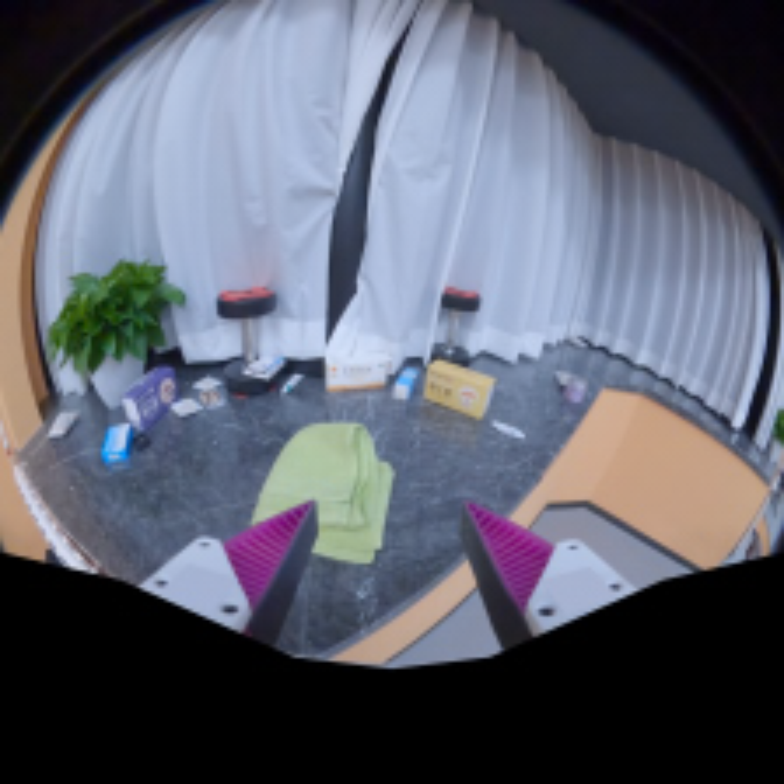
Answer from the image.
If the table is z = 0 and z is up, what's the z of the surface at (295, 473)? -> 2.2 inches
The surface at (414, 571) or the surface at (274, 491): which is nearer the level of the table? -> the surface at (414, 571)
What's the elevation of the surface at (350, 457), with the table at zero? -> 3.0 inches
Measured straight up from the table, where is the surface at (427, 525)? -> 0.0 inches
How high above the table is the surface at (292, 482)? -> 2.1 inches
